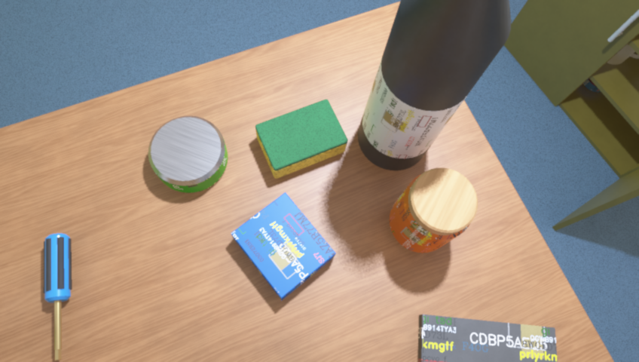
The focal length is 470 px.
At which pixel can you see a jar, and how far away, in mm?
(433,210), 455 mm

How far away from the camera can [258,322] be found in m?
0.51

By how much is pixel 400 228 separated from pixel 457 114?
0.19 metres

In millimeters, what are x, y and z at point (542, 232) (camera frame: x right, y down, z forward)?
(636, 147, 1343)

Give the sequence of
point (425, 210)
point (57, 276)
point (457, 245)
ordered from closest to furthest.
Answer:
1. point (425, 210)
2. point (57, 276)
3. point (457, 245)

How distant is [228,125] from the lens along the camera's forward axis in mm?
577

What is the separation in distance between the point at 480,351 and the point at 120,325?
37.8 cm

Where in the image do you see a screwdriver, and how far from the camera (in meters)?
[57,280], 0.483 meters

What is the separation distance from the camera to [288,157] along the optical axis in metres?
0.53

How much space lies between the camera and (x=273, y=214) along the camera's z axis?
1.693ft

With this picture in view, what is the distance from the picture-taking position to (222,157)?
20.83 inches

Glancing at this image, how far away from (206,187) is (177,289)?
0.382 feet

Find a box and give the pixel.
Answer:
(283, 245)

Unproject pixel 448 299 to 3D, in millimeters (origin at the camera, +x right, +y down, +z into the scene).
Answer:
(144, 132, 525)

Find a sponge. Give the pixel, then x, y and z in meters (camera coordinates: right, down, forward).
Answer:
[301, 138], at (-0.021, -0.049, 0.542)

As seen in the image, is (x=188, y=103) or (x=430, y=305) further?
(x=188, y=103)

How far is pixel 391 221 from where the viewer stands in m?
0.53

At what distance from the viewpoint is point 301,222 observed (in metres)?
0.52

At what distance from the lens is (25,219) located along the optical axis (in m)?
0.52

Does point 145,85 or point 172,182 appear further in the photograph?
point 145,85

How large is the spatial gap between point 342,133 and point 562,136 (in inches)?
45.50
